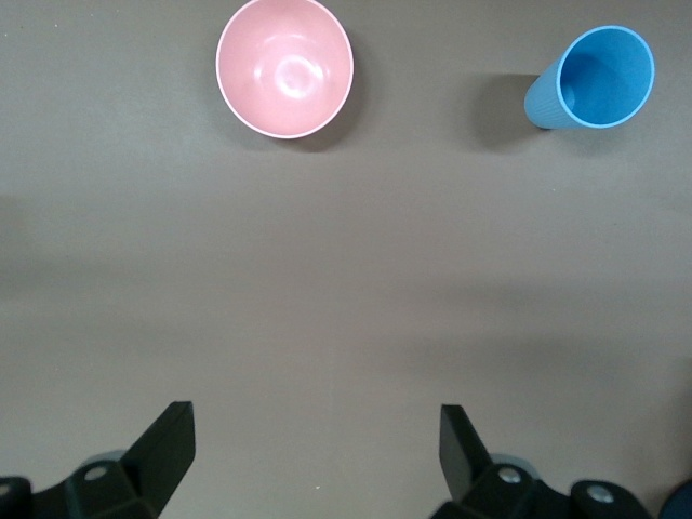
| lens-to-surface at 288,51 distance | 443 millimetres |
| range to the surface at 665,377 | 510 millimetres |
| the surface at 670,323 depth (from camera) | 497 millimetres |
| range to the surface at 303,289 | 500 millimetres |
